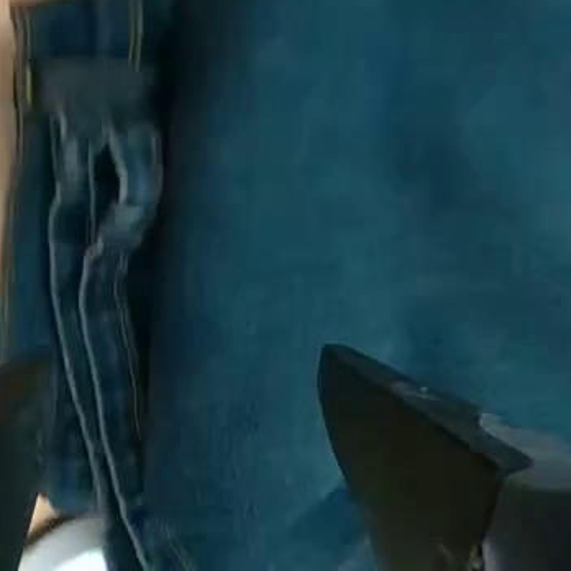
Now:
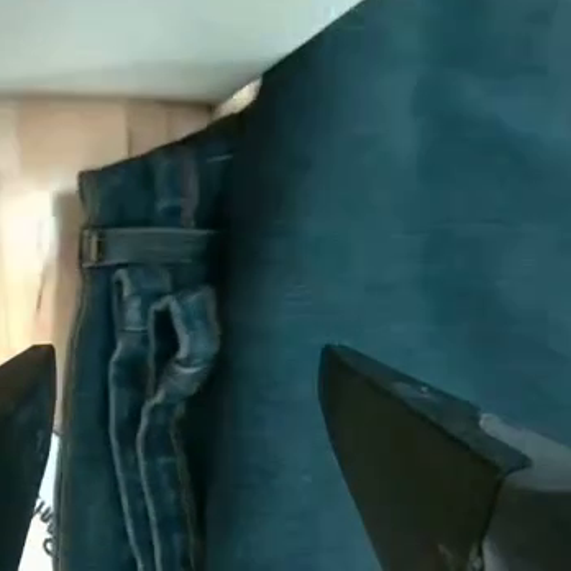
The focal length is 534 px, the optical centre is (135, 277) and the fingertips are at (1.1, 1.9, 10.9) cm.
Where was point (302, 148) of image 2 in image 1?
out of view
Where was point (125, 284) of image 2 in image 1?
[62, 125]
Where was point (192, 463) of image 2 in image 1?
[135, 311]
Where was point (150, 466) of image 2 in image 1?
[92, 325]
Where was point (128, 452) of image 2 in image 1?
[71, 311]
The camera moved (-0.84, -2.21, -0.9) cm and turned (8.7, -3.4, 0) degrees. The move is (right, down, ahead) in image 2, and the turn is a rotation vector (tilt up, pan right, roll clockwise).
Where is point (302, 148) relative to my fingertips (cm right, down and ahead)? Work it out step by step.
Match in image 1: out of view, so can't triangulate
Estimated depth ~ 16.7 cm
Right of the camera = (x - centre x) * depth / focal length = (302 - 135) * 16.7 / 534 = 5.2 cm
Down from the camera = (y - centre y) * depth / focal length = (148 - 277) * 16.7 / 534 = -4.0 cm
Offset = (right, down, depth) - fingertips = (5.2, -4.0, 16.7) - (1.1, 1.9, 10.9) = (4.1, -5.9, 5.8) cm
Between the fingers? no
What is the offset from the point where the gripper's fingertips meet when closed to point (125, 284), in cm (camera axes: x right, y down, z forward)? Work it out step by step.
Match in image 1: (62, 125)
Lens distortion: small
With the camera's turn undone = (62, 125) rotated by (-8.7, 3.4, 0) degrees = (96, 210)
Parallax in y = 210 - 284 = -74 px
Pixels from centre = 210 - 277 = -67 px
Depth = (focal length * move down - pixels from centre * move ahead) / parallax = (534 * (-2.21) - (-67) * (-0.9)) / (-74) = (-1180.14 - 60.3) / (-74) = -1240.44 / (-74) = 16.8 cm
Right of the camera = (x - centre x) * depth / focal length = (125 - 135) * 16.8 / 534 = -0.3 cm
Down from the camera = (y - centre y) * depth / focal length = (284 - 277) * 16.8 / 534 = 0.2 cm
Offset = (right, down, depth) - fingertips = (-0.3, 0.2, 16.8) - (1.1, 1.9, 10.9) = (-1.4, -1.7, 5.9) cm
Between the fingers? no
